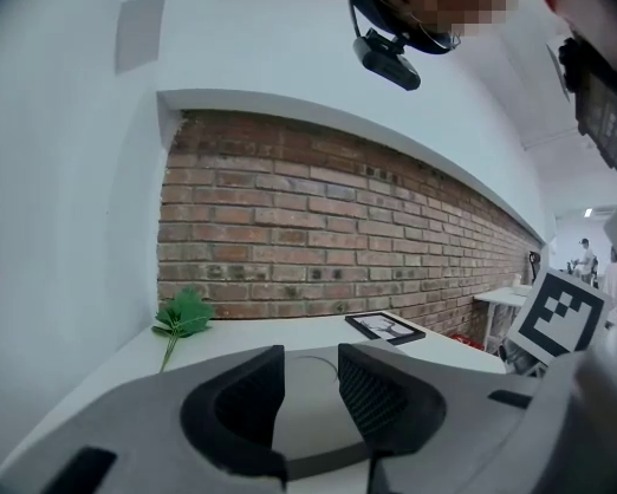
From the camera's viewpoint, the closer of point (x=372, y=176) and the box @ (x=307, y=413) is the box @ (x=307, y=413).
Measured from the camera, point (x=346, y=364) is 8.4 cm away.
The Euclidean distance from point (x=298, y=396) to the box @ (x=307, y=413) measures 2.7 cm.
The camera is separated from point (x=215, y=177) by 50.7 cm.
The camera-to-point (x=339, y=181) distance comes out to 63.4 cm.
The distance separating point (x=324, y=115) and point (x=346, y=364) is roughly 65.2 cm.
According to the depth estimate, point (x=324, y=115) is 51.0 cm from the camera.
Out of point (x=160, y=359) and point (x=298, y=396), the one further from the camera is point (x=160, y=359).
